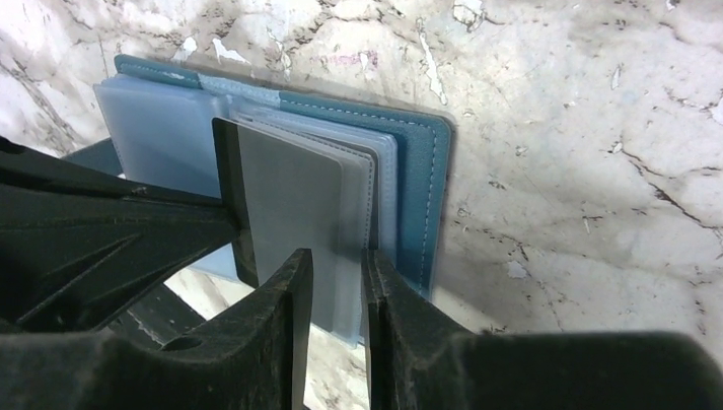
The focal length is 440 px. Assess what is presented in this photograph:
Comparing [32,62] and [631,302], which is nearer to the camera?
[631,302]

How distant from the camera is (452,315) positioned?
0.152 m

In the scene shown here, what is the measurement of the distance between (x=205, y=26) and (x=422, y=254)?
11.9 centimetres

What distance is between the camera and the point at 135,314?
0.347 m

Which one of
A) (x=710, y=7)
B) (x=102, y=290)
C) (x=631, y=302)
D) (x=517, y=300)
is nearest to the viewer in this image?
(x=710, y=7)

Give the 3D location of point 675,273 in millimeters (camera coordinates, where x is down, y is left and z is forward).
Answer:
(16, -76, 105)

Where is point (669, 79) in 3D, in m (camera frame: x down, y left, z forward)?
(-0.026, -0.065, 0.091)

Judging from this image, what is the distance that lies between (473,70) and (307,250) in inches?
2.89

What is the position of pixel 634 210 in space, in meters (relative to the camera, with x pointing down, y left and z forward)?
(0.001, -0.066, 0.105)

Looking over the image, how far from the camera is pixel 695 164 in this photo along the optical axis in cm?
9.5

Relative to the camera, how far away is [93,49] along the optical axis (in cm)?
22.4

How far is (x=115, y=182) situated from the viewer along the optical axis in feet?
0.523

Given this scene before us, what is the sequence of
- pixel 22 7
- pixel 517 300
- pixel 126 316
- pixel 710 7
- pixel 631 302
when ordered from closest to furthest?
pixel 710 7
pixel 631 302
pixel 517 300
pixel 22 7
pixel 126 316

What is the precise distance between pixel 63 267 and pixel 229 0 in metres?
0.112

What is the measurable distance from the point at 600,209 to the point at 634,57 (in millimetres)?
37

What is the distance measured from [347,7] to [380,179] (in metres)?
0.052

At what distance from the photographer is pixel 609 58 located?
0.096 m

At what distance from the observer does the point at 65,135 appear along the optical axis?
29.3 cm

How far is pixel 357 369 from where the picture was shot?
0.655 feet

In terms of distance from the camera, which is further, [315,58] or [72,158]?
[72,158]

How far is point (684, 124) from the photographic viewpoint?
0.305ft

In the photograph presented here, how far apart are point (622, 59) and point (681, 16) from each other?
1.2 cm
